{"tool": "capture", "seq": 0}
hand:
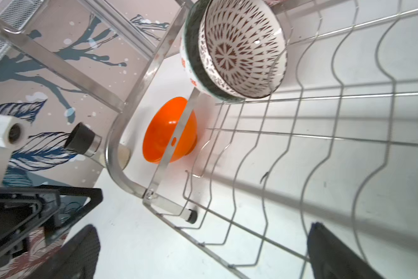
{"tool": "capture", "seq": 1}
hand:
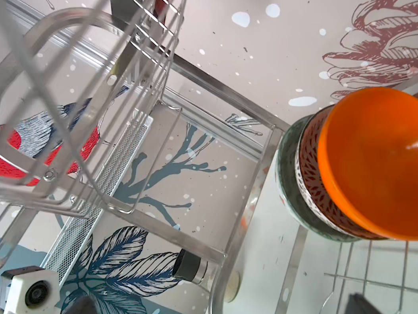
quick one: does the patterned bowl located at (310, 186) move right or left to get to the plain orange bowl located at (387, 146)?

Right.

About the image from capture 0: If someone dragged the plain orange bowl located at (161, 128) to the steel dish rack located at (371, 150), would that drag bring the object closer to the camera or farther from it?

Closer.

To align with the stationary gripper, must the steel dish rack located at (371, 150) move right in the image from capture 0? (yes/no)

No.

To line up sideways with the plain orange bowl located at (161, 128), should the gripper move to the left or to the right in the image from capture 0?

Left.

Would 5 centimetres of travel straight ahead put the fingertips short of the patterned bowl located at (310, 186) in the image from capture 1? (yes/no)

Yes.

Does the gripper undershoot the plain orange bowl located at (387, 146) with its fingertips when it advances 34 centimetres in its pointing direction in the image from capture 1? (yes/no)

No.

